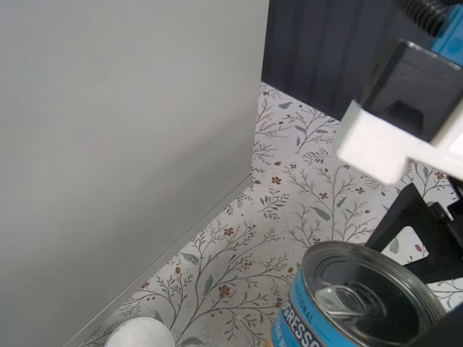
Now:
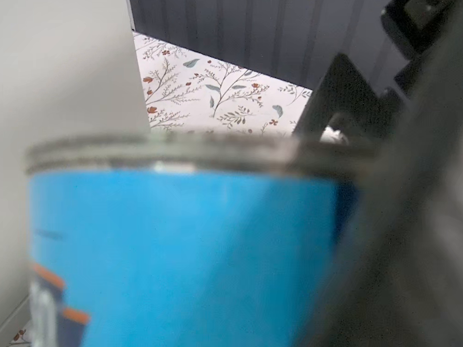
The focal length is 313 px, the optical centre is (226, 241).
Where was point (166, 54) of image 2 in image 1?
[266, 95]
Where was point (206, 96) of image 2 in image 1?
[294, 135]
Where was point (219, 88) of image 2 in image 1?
[305, 130]
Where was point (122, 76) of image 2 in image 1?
[245, 123]
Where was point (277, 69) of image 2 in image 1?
hidden
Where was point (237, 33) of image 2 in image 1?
[328, 85]
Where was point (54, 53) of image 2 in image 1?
[215, 111]
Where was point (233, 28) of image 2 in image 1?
[325, 80]
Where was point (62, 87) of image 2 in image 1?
[213, 130]
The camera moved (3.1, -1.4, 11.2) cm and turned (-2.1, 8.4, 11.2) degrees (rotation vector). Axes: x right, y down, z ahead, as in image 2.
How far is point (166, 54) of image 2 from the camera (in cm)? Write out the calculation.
Same point in image 1: (266, 95)
Lens distortion: small, but non-square pixels can throw off triangulation
Depth by eye ~ 53.3 cm
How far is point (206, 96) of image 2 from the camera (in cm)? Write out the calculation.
Same point in image 1: (294, 135)
Lens distortion: small, but non-square pixels can throw off triangulation
Depth by eye ~ 47.3 cm
